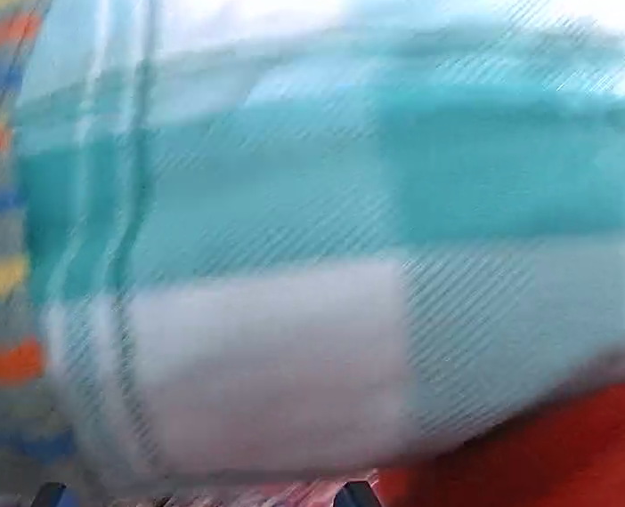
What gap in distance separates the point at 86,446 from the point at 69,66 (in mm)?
151

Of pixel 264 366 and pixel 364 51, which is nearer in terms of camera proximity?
pixel 264 366

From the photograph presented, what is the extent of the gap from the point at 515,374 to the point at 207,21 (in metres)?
0.168

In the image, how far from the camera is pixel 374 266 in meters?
0.150

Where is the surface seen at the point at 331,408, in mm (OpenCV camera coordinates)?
(6, 45, 157)

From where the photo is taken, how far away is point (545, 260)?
0.149m

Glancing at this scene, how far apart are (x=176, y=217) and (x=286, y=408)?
2.62 inches

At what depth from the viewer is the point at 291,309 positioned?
0.149 meters

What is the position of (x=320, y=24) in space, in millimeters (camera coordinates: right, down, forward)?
(6, -88, 199)

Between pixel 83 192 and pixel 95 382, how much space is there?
6.7 cm

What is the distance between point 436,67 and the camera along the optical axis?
0.187 meters

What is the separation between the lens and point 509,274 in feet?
0.489

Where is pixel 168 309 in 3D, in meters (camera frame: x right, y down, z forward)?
(-0.040, 0.015, 0.150)

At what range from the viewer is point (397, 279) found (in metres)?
0.149

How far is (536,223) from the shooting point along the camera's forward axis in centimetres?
15.1

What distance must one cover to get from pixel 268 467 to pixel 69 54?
0.181m

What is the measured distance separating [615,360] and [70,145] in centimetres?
19.7

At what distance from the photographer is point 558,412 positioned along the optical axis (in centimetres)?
15.5

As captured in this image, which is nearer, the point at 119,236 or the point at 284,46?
the point at 119,236

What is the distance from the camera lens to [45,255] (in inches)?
6.46

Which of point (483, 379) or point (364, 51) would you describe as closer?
point (483, 379)
